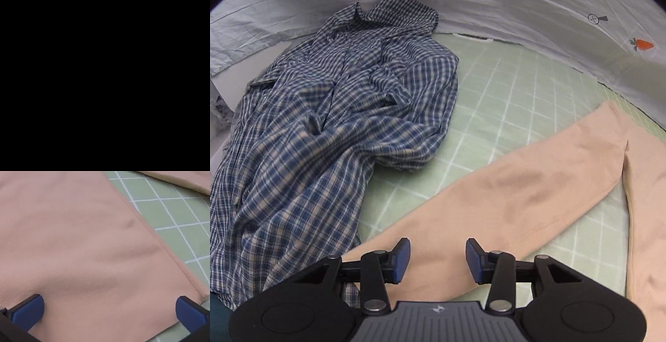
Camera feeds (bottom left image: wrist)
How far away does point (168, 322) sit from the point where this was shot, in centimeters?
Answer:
It's about 15.8 centimeters away.
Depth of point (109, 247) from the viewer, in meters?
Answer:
Its depth is about 0.190 meters.
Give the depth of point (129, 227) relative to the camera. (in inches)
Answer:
Estimated at 8.2 inches.
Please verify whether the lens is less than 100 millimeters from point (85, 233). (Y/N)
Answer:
N
